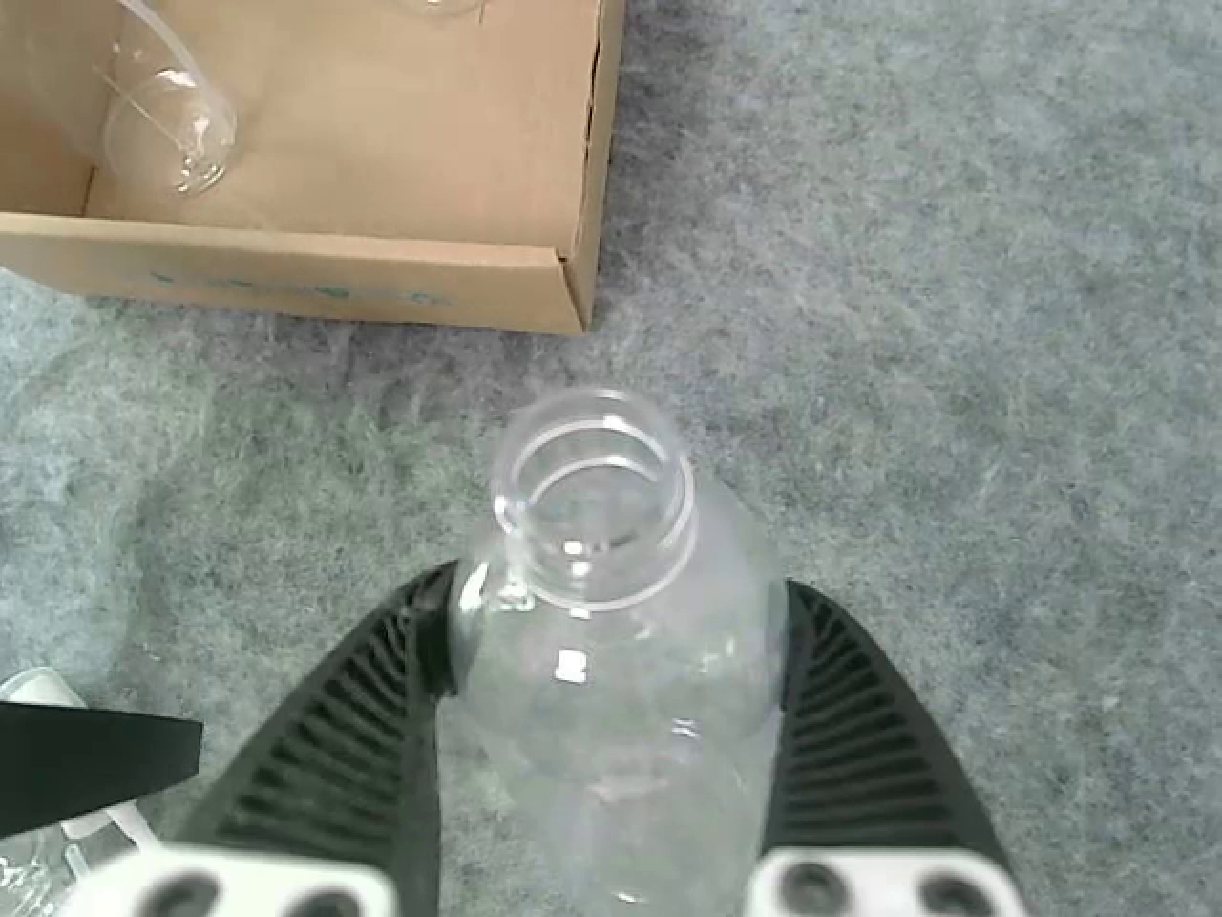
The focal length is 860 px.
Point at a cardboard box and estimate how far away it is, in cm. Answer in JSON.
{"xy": [417, 172], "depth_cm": 25.5}
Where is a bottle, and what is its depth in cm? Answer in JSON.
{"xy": [617, 606], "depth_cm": 11.8}
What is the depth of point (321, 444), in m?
0.242
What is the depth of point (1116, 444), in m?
0.228
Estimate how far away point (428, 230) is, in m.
0.250
